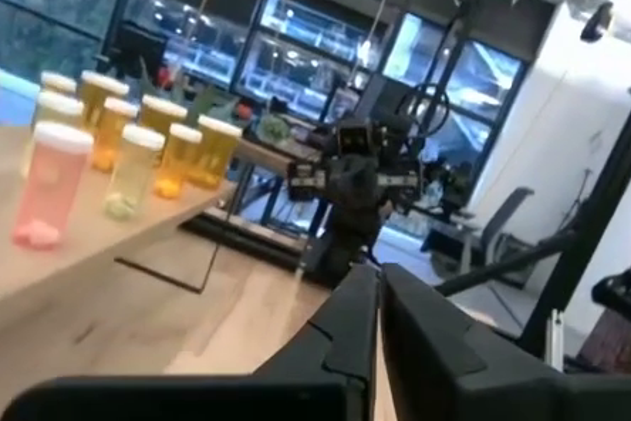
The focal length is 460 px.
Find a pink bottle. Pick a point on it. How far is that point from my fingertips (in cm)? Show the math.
Where the fingertips would meet: pixel (377, 285), depth ≈ 11.0 cm
Pink bottle: pixel (63, 145), depth ≈ 22.4 cm
Ahead = object depth - fingertip depth = 22.4 - 11.0 = 11.4 cm
Right of the fingertips ≈ -14.3 cm
Down from the fingertips ≈ -4.8 cm
Total distance = sqrt(ahead^2 + right^2 + down^2) = sqrt(11.4^2 + (-14.3)^2 + (-4.8)^2) = 18.9 cm
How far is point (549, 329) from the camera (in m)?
0.764
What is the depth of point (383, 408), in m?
0.491
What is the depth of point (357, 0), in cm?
469.5
